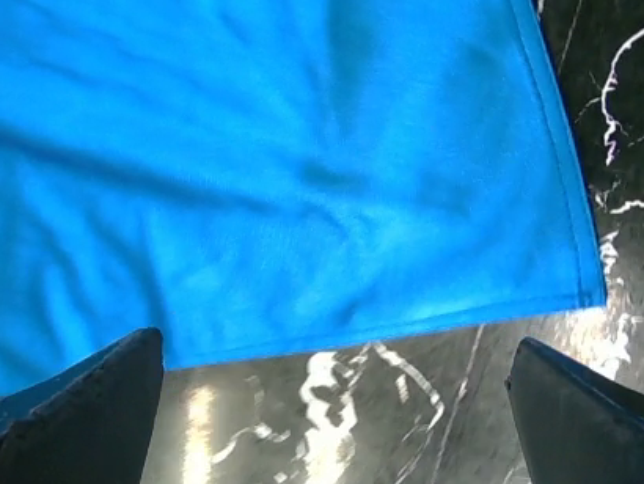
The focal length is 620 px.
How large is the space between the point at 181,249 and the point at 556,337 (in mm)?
158

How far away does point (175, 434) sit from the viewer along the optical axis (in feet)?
1.020

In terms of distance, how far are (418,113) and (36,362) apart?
10.19 inches

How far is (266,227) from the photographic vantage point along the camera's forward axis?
0.246m

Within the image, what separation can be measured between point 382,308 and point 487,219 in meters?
0.054

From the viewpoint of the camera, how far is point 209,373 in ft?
0.940

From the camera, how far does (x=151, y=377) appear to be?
0.477 ft

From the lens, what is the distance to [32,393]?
10.6cm

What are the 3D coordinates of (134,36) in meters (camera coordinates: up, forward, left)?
(0.081, 0.249, 0.074)

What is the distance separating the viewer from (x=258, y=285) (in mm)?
257

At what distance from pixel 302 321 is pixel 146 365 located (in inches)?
4.57

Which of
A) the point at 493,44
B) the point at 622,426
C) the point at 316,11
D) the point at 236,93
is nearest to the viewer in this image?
the point at 622,426

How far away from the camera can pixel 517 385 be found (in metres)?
0.141

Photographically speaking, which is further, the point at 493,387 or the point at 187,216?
the point at 187,216

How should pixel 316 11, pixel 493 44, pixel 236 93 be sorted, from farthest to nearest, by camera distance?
pixel 236 93 → pixel 316 11 → pixel 493 44

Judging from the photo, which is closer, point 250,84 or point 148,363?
point 148,363

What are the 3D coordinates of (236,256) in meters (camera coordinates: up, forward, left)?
(-0.006, 0.258, 0.036)

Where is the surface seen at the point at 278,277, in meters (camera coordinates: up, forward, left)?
(-0.015, 0.251, 0.017)

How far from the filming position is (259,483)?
0.294 m

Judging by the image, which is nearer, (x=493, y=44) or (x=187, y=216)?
(x=493, y=44)

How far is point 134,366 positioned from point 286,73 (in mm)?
130

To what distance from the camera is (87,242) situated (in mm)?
295

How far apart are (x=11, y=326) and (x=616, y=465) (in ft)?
1.095
